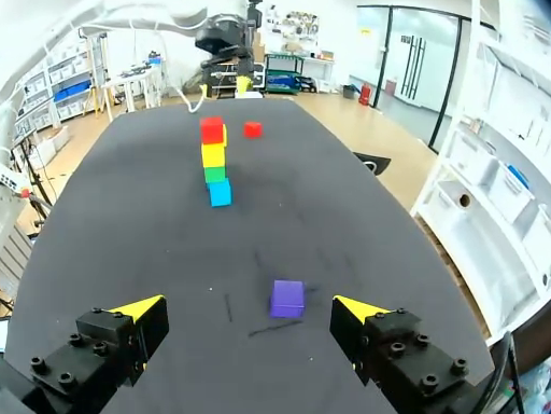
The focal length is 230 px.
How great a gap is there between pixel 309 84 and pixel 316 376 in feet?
14.520

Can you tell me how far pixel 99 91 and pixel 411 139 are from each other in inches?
213.92

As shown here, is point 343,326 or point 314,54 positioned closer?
point 343,326

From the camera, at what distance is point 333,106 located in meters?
3.379

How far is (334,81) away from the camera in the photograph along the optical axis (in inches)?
156.14

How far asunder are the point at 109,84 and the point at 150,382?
2.511 metres

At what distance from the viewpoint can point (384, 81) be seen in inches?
135.00

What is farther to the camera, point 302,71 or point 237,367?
point 302,71

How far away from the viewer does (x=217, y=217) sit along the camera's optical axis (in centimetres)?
32.0

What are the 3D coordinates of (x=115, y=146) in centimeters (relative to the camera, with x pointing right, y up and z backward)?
(-41.4, 16.8, -47.6)

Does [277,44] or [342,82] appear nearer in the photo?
[277,44]

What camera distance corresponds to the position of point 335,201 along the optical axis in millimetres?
370

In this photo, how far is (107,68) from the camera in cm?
282.6

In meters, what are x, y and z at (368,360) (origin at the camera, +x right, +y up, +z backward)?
(0.034, -0.054, -0.062)

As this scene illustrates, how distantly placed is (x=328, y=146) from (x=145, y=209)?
0.420m

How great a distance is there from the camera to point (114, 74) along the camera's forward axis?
9.653 ft

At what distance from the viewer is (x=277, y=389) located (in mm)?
159

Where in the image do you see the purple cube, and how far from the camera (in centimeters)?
(288, 297), 20.6 centimeters
